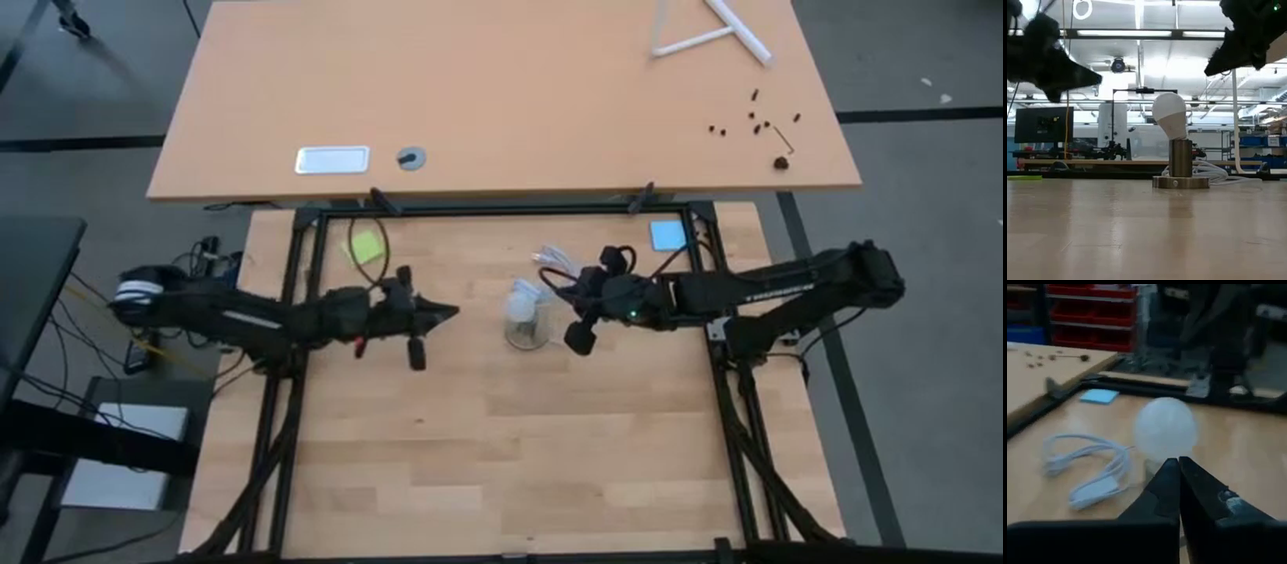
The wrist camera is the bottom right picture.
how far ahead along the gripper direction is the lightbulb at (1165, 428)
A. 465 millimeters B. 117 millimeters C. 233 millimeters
B
